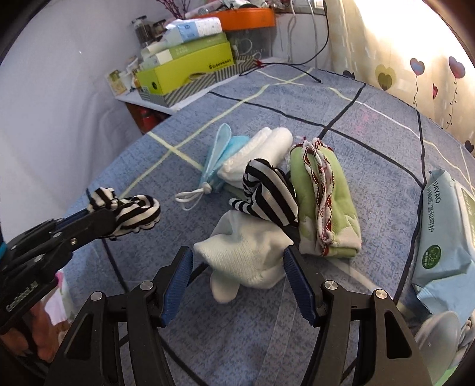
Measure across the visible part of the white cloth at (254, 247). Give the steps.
Actual span ≈ 5.4 cm
Opposite edges: (210, 266), (285, 234)
Span in the image = sqrt((285 - 210)^2 + (266 - 234)^2) = 82 px
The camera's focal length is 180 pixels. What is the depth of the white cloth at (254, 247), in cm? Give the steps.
Distance = focal length * actual span / span in the image = 180 * 5.4 / 82 = 11.9 cm
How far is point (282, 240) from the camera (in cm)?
11.8
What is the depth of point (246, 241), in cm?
11.5
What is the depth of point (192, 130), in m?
0.273
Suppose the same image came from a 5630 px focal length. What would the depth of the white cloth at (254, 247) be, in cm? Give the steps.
Distance = focal length * actual span / span in the image = 5630 * 5.4 / 82 = 370.8 cm
